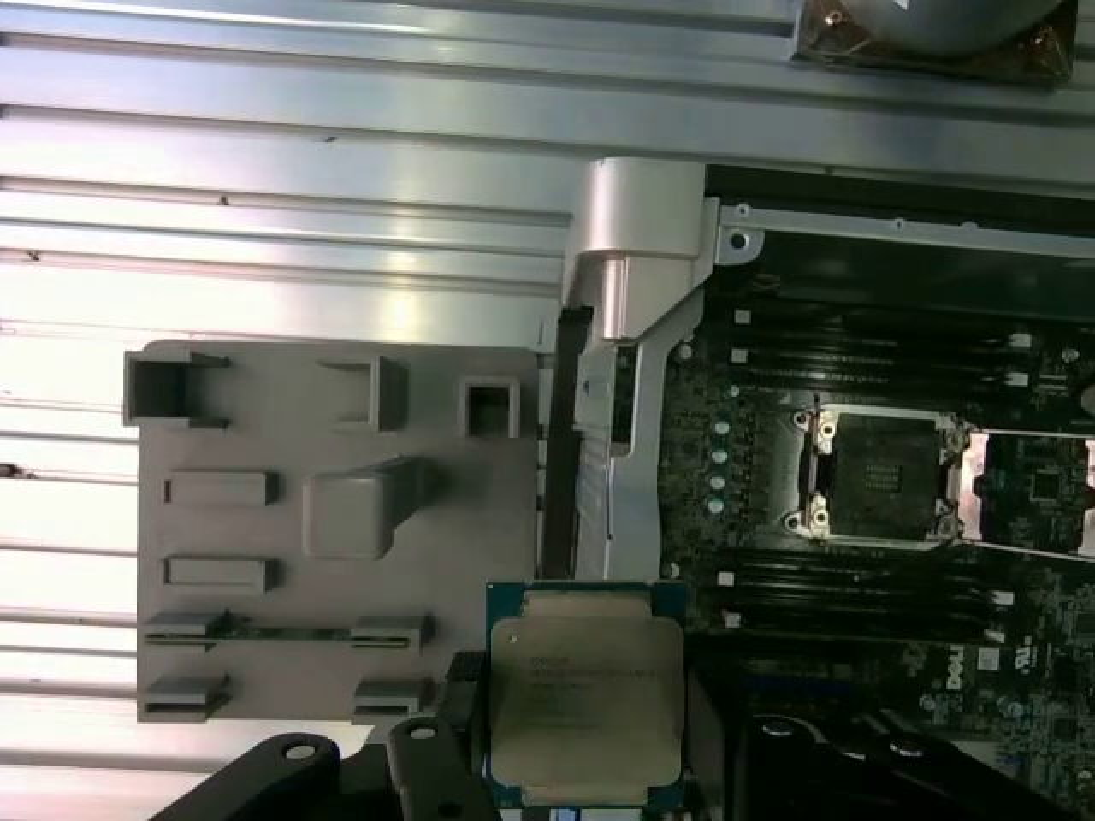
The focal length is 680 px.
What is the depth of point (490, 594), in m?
0.151
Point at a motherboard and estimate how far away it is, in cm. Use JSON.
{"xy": [876, 496], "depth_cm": 36.4}
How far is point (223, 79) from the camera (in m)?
0.376
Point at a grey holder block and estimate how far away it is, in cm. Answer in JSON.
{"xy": [195, 573], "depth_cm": 35.9}
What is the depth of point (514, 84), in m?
0.381
